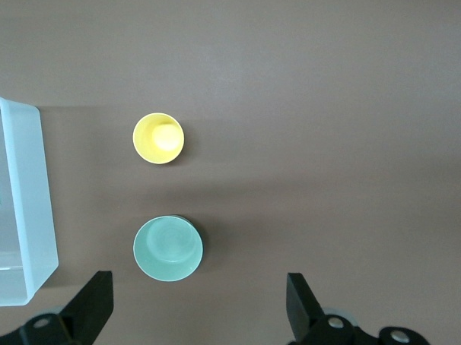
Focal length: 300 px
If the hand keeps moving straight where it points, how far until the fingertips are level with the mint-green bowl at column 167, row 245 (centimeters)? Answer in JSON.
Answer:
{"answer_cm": 38.1}
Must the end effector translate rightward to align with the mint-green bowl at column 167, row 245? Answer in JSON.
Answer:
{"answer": false}
